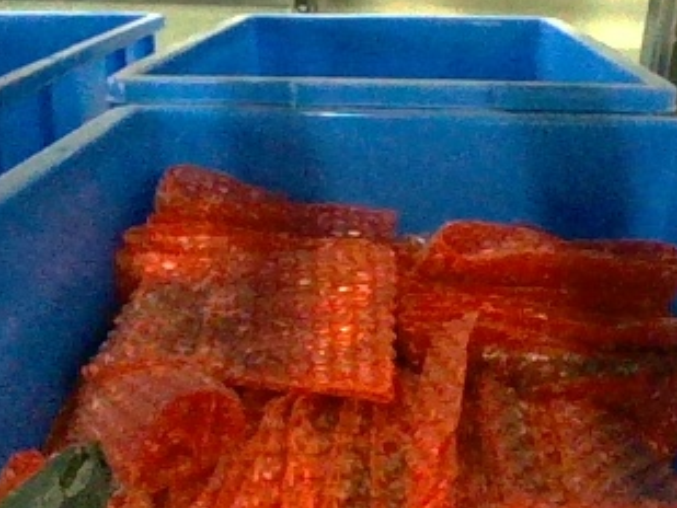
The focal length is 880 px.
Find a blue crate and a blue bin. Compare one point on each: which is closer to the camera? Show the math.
Blue crate: at (268, 60), depth ≈ 94.2 cm
Blue bin: at (5, 82), depth ≈ 59.7 cm
Comparison: 59.7 < 94.2
Closer: blue bin
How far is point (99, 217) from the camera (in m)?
0.447
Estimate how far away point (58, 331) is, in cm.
39.8
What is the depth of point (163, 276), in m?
0.452
